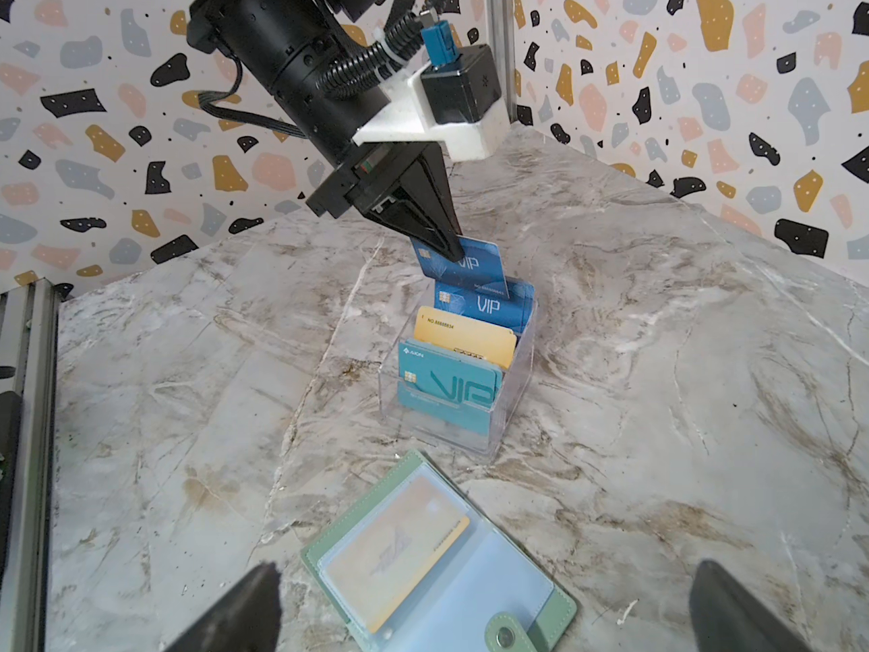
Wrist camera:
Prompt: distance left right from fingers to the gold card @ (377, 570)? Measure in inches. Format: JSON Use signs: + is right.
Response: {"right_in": -2.7}

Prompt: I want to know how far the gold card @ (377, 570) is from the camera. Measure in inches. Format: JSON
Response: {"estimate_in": 11.6}

